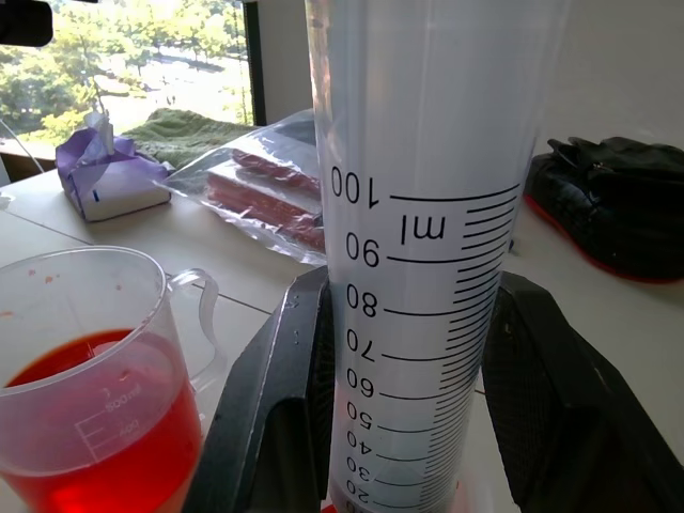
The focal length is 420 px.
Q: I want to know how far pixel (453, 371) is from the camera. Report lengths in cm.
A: 7.9
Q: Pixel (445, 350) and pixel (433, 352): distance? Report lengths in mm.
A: 2
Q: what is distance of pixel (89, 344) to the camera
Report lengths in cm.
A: 23.5
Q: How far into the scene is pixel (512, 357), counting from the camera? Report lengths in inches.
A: 2.8
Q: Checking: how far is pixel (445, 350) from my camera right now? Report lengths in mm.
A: 75
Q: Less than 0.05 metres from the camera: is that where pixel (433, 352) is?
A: no
